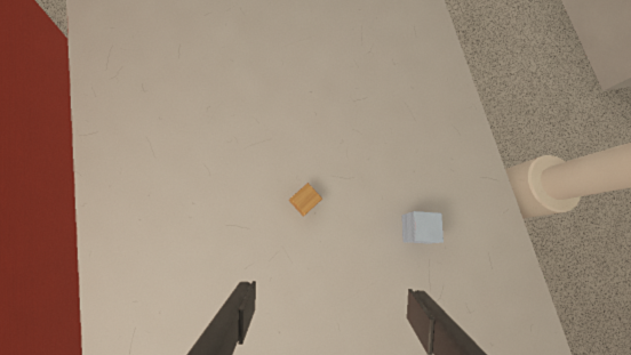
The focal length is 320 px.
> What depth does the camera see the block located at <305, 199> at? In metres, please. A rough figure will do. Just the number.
0.43
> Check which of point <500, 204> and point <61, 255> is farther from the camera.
point <61, 255>
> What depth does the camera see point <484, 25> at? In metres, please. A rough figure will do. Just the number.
1.43
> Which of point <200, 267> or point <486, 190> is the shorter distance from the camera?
point <200, 267>
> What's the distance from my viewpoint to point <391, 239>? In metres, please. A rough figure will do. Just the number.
0.46
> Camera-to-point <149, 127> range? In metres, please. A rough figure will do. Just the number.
0.43
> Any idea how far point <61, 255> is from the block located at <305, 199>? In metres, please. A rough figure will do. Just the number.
0.65
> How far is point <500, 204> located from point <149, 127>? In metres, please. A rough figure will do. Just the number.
0.53
